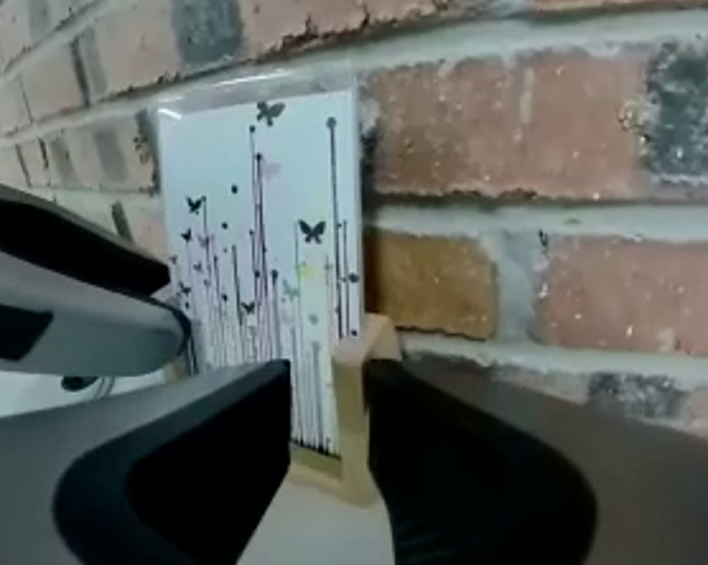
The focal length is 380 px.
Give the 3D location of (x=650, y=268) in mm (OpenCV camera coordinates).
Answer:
(97, 0, 112)

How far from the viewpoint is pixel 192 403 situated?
82 mm

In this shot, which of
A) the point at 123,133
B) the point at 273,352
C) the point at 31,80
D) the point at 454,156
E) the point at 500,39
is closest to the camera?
the point at 500,39

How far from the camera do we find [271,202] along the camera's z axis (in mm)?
121

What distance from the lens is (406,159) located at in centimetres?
12.7

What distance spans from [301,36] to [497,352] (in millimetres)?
145

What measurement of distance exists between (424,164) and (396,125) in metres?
0.016

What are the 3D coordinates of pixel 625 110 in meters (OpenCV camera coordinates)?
(0.079, -0.045, 0.090)

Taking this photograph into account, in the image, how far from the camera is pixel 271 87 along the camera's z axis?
0.134m

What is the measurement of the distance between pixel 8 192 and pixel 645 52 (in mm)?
247

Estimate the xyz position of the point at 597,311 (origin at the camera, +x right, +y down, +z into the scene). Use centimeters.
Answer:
(8.6, 1.4, 12.8)

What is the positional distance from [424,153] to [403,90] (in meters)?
0.023

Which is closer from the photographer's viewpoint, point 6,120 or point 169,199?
point 169,199

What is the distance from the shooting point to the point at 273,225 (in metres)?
0.124

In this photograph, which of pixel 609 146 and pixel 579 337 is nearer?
pixel 609 146

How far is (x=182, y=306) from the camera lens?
0.160 metres

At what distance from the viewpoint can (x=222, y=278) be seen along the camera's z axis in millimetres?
143

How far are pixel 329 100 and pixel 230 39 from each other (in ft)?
0.224

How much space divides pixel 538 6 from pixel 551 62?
1.7cm

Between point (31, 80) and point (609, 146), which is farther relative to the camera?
point (31, 80)

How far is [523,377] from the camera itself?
0.520ft

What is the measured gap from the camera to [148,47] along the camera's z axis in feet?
0.490

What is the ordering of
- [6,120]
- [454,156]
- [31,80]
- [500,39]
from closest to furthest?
[500,39] < [454,156] < [31,80] < [6,120]
